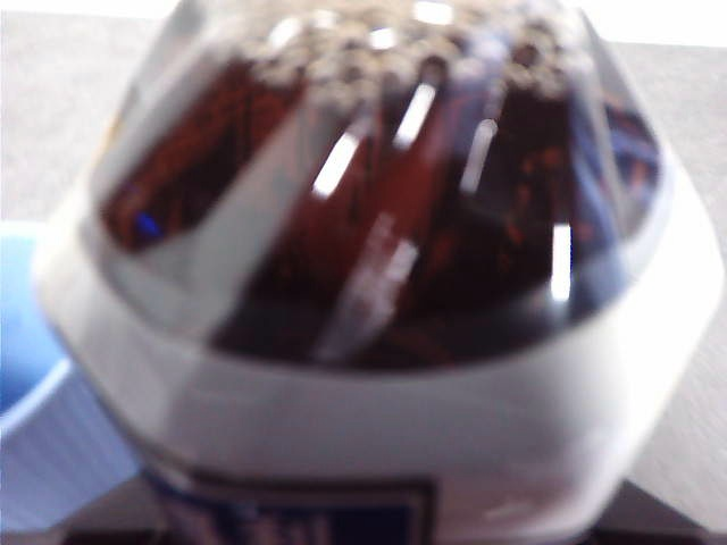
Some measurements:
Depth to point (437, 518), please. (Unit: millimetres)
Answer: 139 millimetres
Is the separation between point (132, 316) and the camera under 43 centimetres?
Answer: yes
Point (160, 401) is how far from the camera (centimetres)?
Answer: 17.6 centimetres
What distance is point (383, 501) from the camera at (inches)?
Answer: 5.4 inches
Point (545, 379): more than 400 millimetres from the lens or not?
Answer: no
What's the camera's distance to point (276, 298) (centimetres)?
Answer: 20.1 centimetres
